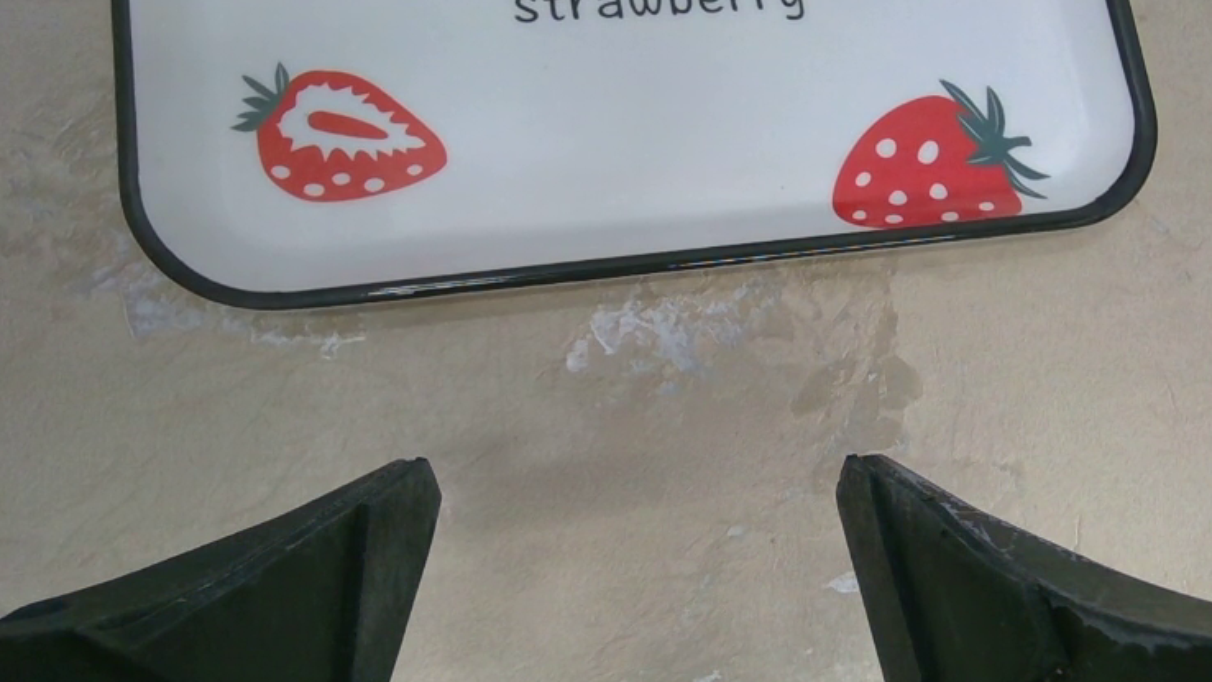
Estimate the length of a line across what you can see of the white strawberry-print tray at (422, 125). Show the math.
True span ≈ 35.3 cm
Edges: (120, 131), (1153, 131)
Span in the image = 1153 − 120 = 1033 px
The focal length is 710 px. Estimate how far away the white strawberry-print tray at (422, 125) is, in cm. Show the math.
Distance from the camera = focal length × true span / span in the image = 710 × 35.3 / 1033 = 24.3 cm
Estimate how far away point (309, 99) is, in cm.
23.5
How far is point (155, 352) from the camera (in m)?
0.22
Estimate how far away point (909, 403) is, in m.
0.25
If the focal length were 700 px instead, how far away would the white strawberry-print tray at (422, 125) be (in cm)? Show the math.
Distance from the camera = focal length × true span / span in the image = 700 × 35.3 / 1033 = 23.9 cm
